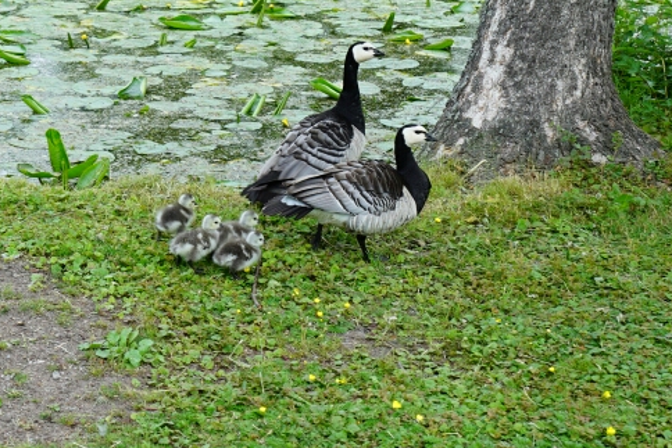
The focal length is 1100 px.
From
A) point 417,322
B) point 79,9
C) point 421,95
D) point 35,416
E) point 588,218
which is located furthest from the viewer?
point 79,9

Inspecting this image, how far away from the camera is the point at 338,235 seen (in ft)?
19.8

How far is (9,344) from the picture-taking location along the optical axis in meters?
4.61

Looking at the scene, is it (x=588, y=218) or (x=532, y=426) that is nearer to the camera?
(x=532, y=426)

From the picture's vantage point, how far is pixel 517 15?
671 cm

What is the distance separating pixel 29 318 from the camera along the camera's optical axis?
4.84 meters

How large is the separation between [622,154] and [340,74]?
2527mm

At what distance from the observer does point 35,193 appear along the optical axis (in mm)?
6078

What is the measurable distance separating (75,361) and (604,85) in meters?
3.87

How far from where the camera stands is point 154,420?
4.21 metres

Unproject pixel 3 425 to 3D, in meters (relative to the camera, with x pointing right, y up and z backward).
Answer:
(-1.26, -0.77, -4.13)

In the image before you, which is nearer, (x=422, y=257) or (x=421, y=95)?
(x=422, y=257)

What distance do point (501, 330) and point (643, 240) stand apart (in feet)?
4.42

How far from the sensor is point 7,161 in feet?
22.3

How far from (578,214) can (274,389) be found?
2.48 meters

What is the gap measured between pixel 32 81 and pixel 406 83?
287cm

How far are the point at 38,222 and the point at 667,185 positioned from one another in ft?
11.9

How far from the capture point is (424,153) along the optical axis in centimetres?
692

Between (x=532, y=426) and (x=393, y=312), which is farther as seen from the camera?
(x=393, y=312)

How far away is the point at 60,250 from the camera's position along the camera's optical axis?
5406 mm

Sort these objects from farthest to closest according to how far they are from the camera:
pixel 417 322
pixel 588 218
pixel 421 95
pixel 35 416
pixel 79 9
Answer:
pixel 79 9 > pixel 421 95 > pixel 588 218 > pixel 417 322 > pixel 35 416

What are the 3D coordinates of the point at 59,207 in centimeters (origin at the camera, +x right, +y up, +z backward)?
(-152, 9, -596)

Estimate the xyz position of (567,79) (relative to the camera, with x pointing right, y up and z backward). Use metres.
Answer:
(1.37, 0.87, -6.74)
